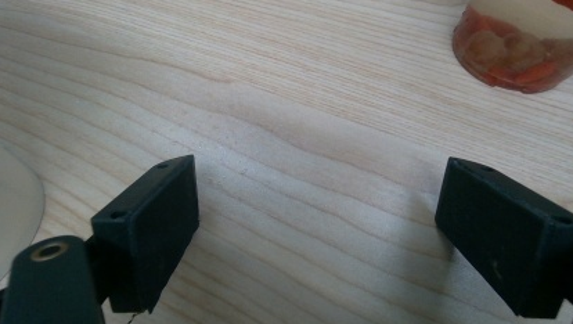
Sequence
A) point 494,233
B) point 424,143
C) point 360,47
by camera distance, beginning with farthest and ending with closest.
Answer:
point 360,47 → point 424,143 → point 494,233

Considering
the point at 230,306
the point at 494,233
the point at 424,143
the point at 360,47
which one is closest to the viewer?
the point at 494,233

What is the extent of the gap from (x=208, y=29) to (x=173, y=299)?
12.1 centimetres

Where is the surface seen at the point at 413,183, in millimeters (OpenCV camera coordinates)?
(46, 8, 110)

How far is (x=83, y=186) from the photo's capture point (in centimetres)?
11.0

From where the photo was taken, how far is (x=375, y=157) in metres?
0.12

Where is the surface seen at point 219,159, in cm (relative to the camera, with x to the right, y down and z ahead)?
(-2.6, -0.1, 11.5)

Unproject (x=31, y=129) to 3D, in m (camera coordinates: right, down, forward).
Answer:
(-0.104, -0.013, 0.122)

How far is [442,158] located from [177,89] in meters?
0.11

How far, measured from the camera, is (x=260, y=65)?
0.14 m

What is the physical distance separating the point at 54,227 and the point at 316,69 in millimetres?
118

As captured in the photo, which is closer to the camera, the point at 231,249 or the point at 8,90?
the point at 231,249

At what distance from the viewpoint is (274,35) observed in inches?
5.73

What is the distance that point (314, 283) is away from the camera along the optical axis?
0.312 ft

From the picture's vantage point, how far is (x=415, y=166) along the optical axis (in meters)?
0.11

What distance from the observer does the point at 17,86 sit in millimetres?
133

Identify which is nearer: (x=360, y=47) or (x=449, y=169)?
(x=449, y=169)

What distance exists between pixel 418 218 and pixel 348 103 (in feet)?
0.18

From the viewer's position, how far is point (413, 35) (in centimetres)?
14.5

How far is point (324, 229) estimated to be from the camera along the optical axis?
10.3 cm

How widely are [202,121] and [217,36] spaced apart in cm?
5.0

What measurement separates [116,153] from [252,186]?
0.06 meters

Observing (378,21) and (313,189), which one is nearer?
(313,189)
